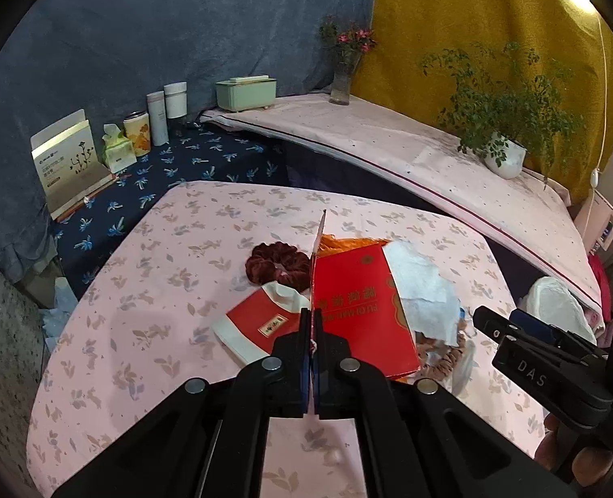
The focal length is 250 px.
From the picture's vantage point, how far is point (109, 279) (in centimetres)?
28.7

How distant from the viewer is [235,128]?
2.482 feet

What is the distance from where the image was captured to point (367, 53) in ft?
2.911

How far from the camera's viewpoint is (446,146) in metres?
0.727

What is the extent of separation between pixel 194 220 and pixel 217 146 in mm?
401

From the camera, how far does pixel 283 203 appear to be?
0.437 metres

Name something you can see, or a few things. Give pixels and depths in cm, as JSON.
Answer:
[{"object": "red box", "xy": [359, 307], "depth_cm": 13.4}, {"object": "worktop", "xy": [141, 311], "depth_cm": 25.9}]

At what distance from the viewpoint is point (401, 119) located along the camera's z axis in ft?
3.050

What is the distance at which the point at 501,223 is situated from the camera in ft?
1.334

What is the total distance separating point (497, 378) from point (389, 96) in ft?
4.000

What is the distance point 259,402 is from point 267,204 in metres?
0.397

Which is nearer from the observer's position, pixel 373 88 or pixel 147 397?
pixel 147 397

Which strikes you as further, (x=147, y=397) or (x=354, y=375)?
(x=147, y=397)

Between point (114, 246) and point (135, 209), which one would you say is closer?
point (114, 246)

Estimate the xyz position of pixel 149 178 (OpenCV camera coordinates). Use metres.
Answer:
(-0.407, -0.182, 0.531)

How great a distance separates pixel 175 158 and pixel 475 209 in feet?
2.568

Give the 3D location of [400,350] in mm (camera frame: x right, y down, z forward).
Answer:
(46, 50, 109)

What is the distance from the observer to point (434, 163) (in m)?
0.578
